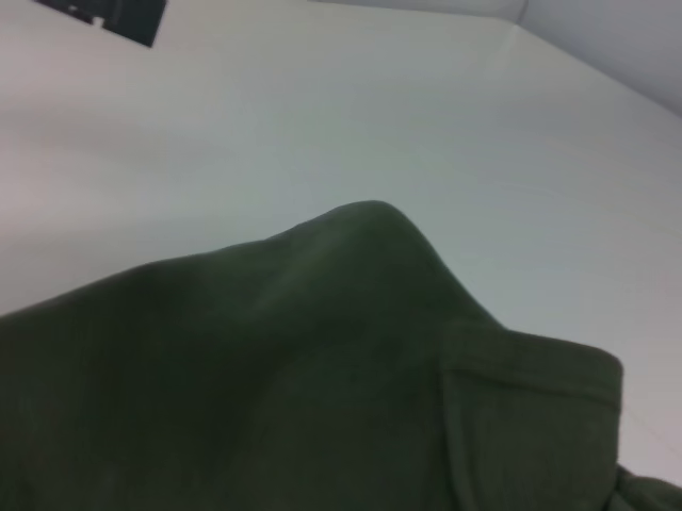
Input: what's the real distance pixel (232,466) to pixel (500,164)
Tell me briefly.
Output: The Euclidean distance from pixel (232,466) to pixel (500,164) measures 40.4 cm.
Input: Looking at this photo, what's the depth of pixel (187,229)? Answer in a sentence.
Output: Relative to the camera, pixel (187,229) sits at a depth of 36.0 cm.
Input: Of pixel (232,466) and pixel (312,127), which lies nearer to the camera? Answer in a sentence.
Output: Checking pixel (232,466) against pixel (312,127), the one with less depth is pixel (232,466).
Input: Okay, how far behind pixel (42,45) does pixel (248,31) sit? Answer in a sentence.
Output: Along the depth axis, pixel (248,31) lies beyond pixel (42,45) by 16.6 cm.
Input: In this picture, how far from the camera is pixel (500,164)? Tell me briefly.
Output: Along the camera's viewing axis, pixel (500,164) is 57.0 cm out.
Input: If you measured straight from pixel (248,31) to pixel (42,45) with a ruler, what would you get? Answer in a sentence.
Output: Measured in 3D, the distance from pixel (248,31) to pixel (42,45) is 22.7 cm.
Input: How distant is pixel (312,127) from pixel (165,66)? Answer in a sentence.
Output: The vector from pixel (165,66) to pixel (312,127) has a length of 13.8 cm.
